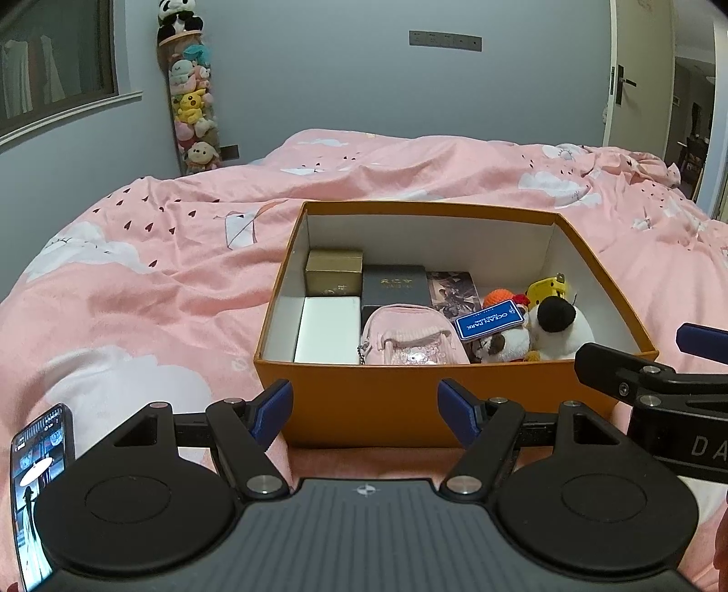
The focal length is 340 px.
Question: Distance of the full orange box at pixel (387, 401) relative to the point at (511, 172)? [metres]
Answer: 0.618 metres

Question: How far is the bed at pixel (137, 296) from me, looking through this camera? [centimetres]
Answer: 29.3 centimetres

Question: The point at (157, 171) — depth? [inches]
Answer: 61.2 inches

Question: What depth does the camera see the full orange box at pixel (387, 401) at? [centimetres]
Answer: 20.8 centimetres

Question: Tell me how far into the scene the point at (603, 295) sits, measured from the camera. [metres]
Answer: 0.269 metres

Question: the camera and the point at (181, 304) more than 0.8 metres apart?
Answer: no

